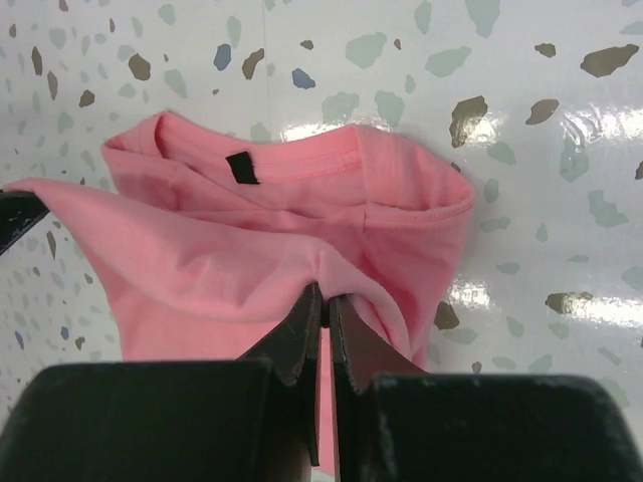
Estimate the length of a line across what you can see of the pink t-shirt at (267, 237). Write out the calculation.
Actual size: about 19.8 cm
Endpoints: (72, 234), (463, 242)
Size in the image = sqrt((463 - 72)^2 + (242 - 234)^2) = 391 px
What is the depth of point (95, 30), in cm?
27.3
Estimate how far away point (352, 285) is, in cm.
14.1
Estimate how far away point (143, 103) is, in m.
0.271
